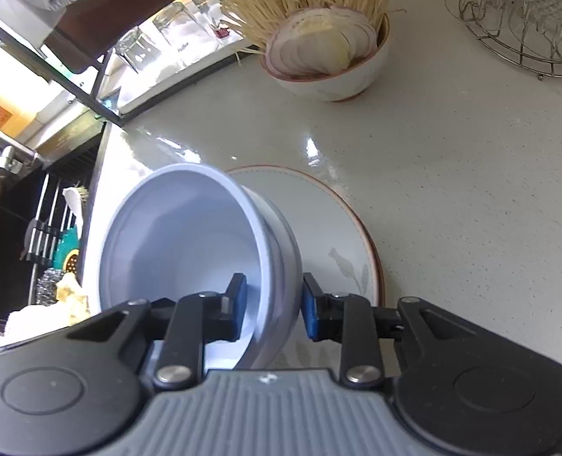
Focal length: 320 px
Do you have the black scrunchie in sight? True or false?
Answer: False.
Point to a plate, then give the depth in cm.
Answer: <334, 222>, 19.7 centimetres
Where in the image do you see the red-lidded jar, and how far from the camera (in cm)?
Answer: I don't see a red-lidded jar.
